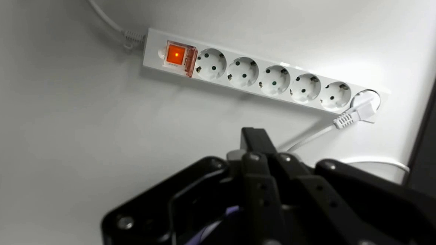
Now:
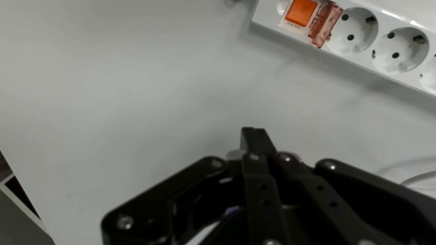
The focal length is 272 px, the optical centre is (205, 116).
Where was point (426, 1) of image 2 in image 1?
[252, 40]
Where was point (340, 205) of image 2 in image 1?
on the gripper
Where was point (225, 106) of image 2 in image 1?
[137, 135]
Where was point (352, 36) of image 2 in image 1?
[214, 67]
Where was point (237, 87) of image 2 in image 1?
[143, 117]
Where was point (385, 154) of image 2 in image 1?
hidden
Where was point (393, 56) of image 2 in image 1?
[243, 76]
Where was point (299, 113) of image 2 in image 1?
[195, 128]
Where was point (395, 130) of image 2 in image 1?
[261, 126]
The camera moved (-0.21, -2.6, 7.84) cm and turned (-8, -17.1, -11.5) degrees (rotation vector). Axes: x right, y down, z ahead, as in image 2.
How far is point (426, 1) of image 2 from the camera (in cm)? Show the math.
In image 1: (252, 40)
Lens distortion: small
With the camera's turn undone = (252, 40) rotated by (8, 17.1, 11.5) degrees = (370, 7)
Shift in x = 370 − 426 = -56 px
Pixels from centre = 370 − 205 = 165 px
Depth = (focal length × move right − pixels from centre × move ahead) ÷ shift = (272 × (-0.21) − 165 × 7.84) ÷ (-56) = (-57.12 − 1293.6) ÷ (-56) = -1350.72 ÷ (-56) = 24.1 cm
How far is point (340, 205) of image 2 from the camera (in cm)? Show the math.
In image 1: it moves with the camera, so can't triangulate
Estimated depth ≈ 8.8 cm
